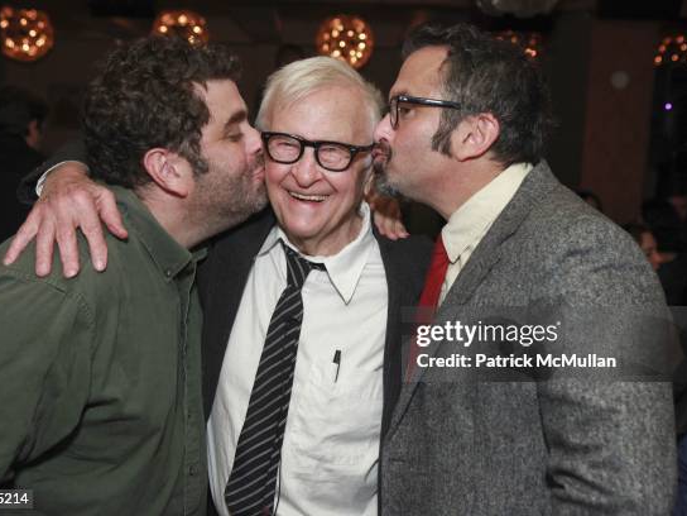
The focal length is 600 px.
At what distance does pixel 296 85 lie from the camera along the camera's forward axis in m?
1.69

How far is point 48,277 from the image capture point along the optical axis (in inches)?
47.3

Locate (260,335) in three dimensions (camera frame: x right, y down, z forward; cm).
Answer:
(-24, 22, 169)

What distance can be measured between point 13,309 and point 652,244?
395 centimetres

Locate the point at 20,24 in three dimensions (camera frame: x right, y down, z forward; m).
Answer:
(-3.16, -2.28, 5.76)

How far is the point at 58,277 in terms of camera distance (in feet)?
3.97

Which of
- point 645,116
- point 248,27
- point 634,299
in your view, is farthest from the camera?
point 248,27

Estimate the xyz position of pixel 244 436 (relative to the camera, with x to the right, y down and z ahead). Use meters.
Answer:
(-0.26, 0.47, 1.57)

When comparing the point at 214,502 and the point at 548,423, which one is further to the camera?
the point at 214,502

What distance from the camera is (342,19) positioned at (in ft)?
19.3

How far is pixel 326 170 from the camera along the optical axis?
170 cm

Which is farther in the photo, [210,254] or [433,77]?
[210,254]

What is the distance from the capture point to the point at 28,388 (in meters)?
1.14

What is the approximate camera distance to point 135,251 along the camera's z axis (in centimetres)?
142

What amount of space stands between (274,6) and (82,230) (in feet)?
23.6

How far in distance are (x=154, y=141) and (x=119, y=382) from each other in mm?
657

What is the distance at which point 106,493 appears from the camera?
4.36 ft

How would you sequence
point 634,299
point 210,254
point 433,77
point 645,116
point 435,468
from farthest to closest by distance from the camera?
1. point 645,116
2. point 210,254
3. point 433,77
4. point 435,468
5. point 634,299

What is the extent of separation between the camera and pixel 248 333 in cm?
171

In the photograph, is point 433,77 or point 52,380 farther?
point 433,77

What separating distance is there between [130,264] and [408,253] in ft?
2.66

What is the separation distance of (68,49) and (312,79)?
9.98 meters

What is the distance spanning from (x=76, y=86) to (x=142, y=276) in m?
9.98
